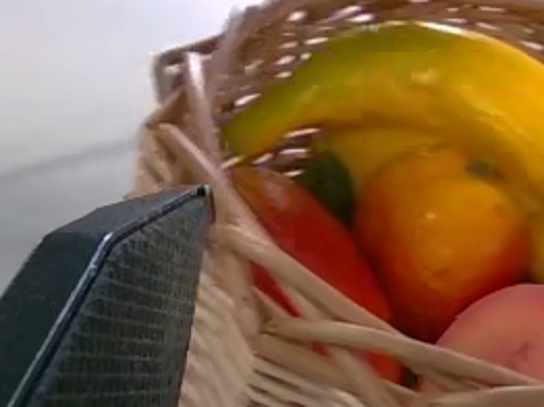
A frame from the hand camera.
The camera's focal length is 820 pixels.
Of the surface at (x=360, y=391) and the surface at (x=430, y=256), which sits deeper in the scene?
surface at (x=430, y=256)
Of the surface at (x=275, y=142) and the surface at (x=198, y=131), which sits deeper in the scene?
surface at (x=275, y=142)
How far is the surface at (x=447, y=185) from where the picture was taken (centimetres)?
25.4
